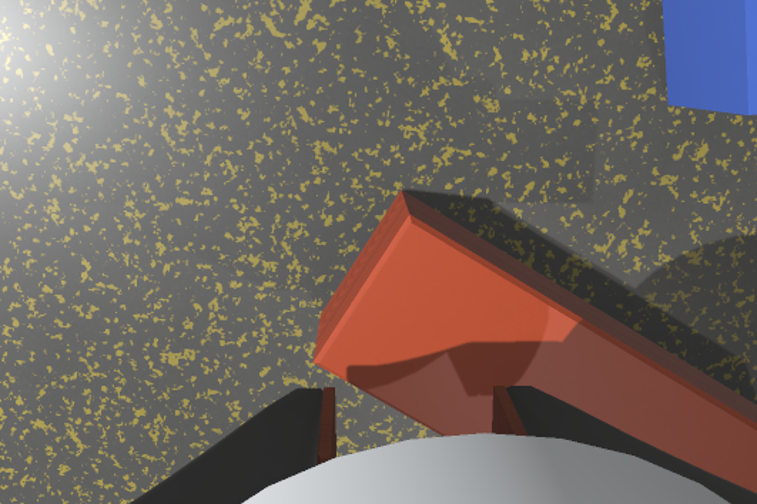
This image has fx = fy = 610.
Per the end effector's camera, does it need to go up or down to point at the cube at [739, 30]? Up.
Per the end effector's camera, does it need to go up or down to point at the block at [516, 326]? Up.
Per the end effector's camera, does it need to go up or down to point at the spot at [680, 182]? Up.
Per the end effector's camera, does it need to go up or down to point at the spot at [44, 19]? Up.
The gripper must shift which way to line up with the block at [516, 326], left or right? Right.
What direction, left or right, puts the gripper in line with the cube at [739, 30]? Right.
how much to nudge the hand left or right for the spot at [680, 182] Right by 6.3 centimeters.
